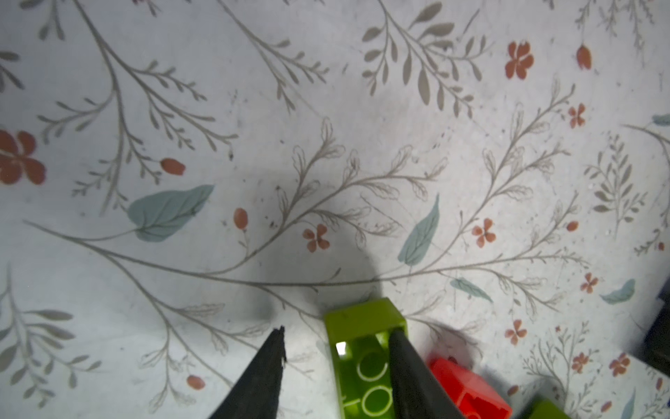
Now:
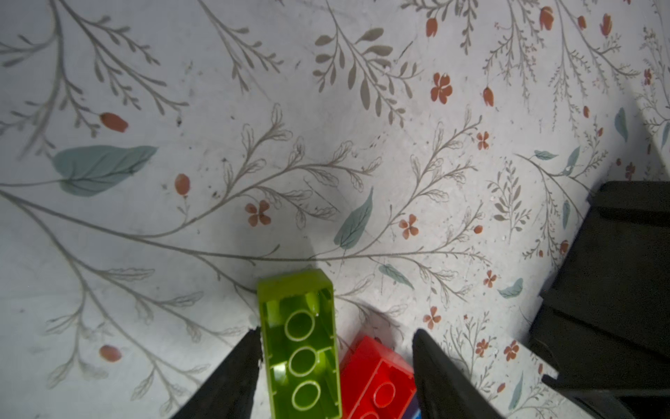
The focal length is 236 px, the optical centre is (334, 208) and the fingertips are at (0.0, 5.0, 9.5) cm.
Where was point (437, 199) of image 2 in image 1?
[518, 197]
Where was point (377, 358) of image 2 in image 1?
[458, 388]
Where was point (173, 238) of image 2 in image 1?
[238, 272]
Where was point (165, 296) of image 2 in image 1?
[236, 328]
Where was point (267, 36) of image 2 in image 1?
[309, 44]
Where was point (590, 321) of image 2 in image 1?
out of view
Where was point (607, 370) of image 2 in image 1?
out of view
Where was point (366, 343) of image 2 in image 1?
[443, 367]
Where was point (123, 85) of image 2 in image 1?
[176, 127]
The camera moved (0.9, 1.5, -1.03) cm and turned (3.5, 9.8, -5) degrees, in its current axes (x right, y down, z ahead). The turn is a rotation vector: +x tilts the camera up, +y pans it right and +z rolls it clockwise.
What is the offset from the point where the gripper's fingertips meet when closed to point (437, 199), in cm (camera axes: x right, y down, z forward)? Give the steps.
Same point in image 1: (518, 197)
Lens distortion: small
Without the rotation = (518, 197) rotated by (-3.5, -9.8, 5) degrees = (460, 225)
Shift in y = 225 - 199 = 26 px
Pixels from centre = 225 - 208 = 17 px
Depth = (focal length × move down - pixels from centre × move ahead) / shift = (236 × 1.5 - 17 × (-1.03)) / 26 = (354 - (-17.51)) / 26 = 371.51 / 26 = 14.3 cm
Right of the camera = (x - centre x) × depth / focal length = (437 - 334) × 14.3 / 236 = 6.2 cm
Down from the camera = (y - centre y) × depth / focal length = (199 - 208) × 14.3 / 236 = -0.5 cm
Offset = (right, down, depth) - fingertips = (6.2, -0.5, 14.3) - (0.0, 5.0, 9.5) = (6.2, -5.5, 4.8) cm
Between the fingers? no
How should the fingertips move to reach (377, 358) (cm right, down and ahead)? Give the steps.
Same point in image 1: (458, 388)
Lens distortion: small
Without the rotation = (458, 388) rotated by (-3.5, -9.8, 5) degrees = (399, 407)
Shift in y = 407 - 358 = 49 px
Pixels from centre = 407 - 208 = 199 px
Depth = (focal length × move down - pixels from centre × move ahead) / shift = (236 × 1.5 - 199 × (-1.03)) / 49 = (354 - (-204.97)) / 49 = 558.97 / 49 = 11.4 cm
Right of the camera ≈ 2.1 cm
Down from the camera ≈ 6.8 cm
Offset = (right, down, depth) - fingertips = (2.1, 6.8, 11.4) - (0.0, 5.0, 9.5) = (2.1, 1.8, 1.9) cm
Between the fingers? no
